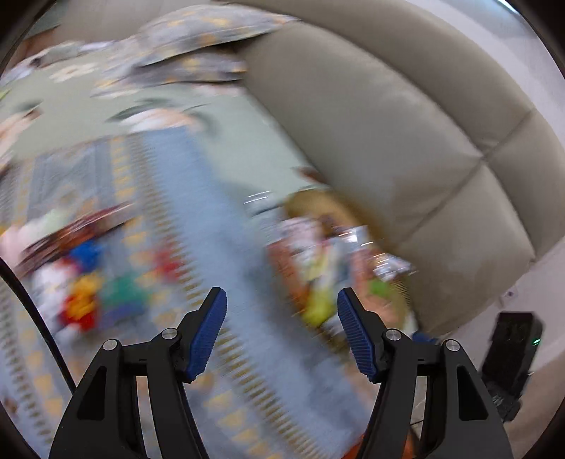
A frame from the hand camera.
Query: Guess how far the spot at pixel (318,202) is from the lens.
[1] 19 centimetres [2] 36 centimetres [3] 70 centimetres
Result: 2
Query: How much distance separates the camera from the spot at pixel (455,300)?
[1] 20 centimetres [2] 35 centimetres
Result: 2
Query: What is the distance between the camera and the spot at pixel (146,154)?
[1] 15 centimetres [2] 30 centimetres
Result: 2
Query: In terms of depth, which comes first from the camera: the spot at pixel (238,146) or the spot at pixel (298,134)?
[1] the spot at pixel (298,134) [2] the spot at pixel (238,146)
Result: 2
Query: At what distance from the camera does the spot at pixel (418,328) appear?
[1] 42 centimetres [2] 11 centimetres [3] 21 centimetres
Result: 1
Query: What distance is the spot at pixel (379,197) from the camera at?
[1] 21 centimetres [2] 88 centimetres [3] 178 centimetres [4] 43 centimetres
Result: 4
